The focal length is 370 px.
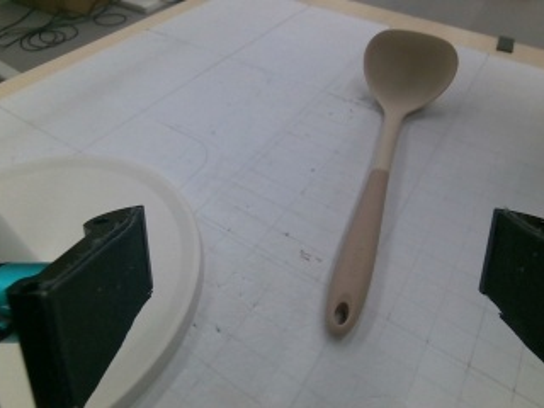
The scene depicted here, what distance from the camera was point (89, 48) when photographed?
0.437 meters

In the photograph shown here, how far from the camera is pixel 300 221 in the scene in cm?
26.6

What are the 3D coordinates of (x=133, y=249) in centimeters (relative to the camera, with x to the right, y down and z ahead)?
(-3.1, 1.0, 8.4)

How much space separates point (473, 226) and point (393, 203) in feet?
0.193

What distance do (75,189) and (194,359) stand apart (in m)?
0.156

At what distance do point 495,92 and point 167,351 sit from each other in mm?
405

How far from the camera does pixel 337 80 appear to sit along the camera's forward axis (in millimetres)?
394

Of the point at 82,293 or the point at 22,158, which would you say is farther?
the point at 22,158

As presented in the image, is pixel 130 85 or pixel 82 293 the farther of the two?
pixel 130 85

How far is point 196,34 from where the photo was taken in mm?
462

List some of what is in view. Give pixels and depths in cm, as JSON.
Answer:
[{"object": "spoon", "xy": [381, 170], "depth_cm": 28.3}]

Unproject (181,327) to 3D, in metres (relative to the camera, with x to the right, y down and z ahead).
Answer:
(-0.050, 0.068, 0.205)

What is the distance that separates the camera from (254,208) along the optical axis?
0.274 meters

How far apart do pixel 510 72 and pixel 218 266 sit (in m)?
0.409

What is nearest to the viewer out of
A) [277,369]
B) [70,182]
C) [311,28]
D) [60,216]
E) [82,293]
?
[82,293]

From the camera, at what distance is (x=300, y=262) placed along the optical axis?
24.3cm

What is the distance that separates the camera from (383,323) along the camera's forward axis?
0.216 meters

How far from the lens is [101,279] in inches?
2.77
